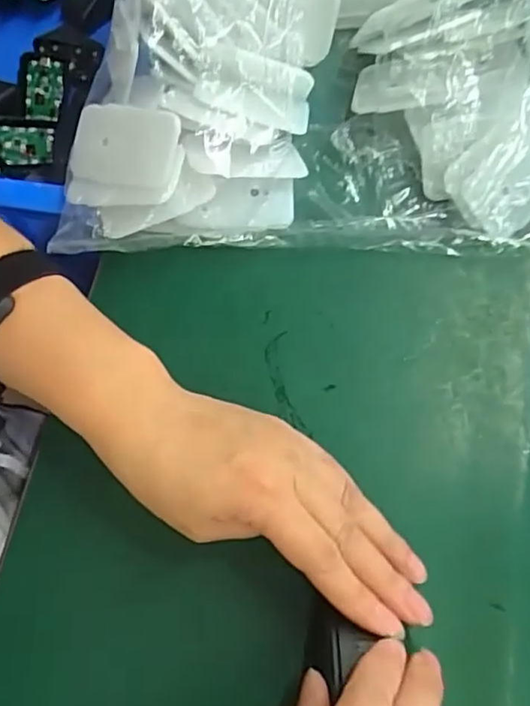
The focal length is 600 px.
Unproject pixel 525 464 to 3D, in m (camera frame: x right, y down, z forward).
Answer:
(0.128, 0.054, 0.310)

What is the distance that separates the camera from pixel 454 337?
327 millimetres

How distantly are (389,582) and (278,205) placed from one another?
0.669 ft

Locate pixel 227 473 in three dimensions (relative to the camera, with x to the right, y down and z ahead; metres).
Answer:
(-0.016, 0.050, 0.249)

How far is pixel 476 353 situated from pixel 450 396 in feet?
0.088

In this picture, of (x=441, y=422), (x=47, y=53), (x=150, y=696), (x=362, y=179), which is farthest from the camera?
(x=47, y=53)

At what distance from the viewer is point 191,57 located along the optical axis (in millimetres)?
328

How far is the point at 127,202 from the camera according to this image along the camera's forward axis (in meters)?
0.329

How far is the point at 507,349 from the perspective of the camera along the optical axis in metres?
0.324

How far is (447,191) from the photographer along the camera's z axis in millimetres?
328

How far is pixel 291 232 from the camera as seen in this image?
0.340 m

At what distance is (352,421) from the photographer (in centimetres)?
32.3

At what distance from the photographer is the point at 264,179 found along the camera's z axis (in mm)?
332

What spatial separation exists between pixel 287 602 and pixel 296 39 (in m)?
0.300

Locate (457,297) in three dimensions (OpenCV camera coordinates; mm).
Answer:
(103, -31, 332)

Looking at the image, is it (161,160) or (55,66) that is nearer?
(161,160)

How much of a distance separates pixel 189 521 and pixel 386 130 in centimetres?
25.1

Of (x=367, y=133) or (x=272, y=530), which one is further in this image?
(x=367, y=133)

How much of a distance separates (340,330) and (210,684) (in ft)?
0.609

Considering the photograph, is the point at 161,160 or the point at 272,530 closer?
the point at 272,530

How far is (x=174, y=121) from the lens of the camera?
0.317 m

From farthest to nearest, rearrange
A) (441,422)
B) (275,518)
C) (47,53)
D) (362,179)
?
1. (47,53)
2. (362,179)
3. (441,422)
4. (275,518)

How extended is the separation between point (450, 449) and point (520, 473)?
34 mm
